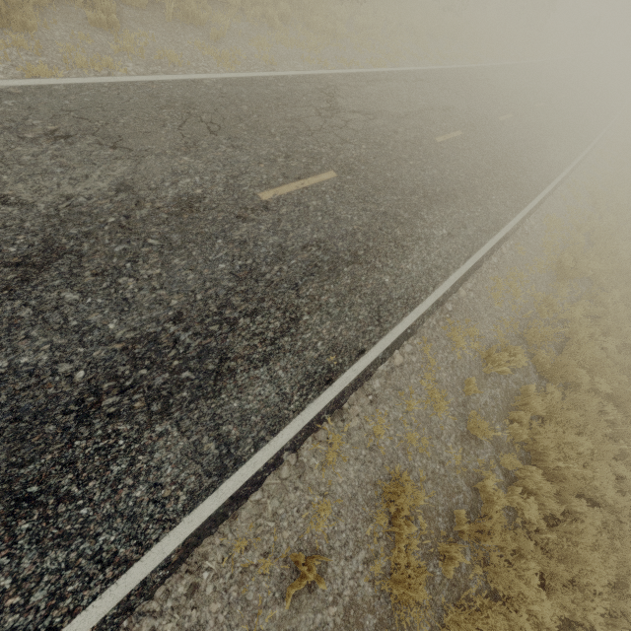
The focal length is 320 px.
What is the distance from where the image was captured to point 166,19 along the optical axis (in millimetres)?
7973

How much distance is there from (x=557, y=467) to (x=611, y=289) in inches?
331

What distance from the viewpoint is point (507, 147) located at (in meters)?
12.6

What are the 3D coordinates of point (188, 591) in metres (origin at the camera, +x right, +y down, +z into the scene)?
(-1.36, 2.95, 3.38)

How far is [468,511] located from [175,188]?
285 inches

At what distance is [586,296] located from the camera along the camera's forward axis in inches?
383

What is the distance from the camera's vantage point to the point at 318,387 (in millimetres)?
4875

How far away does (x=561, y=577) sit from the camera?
16.2 ft

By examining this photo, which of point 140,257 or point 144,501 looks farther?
point 140,257

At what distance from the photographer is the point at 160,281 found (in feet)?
14.9

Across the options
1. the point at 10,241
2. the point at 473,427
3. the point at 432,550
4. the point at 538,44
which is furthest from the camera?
the point at 538,44

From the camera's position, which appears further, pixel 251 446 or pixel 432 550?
pixel 432 550

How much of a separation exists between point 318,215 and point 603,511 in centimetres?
790

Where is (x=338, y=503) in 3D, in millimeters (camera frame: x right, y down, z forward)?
(322, 2614, 4391)

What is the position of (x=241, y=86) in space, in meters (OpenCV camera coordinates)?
(-1.81, -5.56, 7.65)

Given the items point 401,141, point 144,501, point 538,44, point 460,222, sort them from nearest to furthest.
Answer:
point 144,501 → point 460,222 → point 401,141 → point 538,44

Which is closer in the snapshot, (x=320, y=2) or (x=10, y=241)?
(x=10, y=241)

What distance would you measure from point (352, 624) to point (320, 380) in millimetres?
2980

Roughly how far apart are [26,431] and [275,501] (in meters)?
2.88

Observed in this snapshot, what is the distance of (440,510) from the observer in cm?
492

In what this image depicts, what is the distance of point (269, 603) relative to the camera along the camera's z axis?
142 inches

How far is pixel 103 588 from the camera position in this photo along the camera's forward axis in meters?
3.06
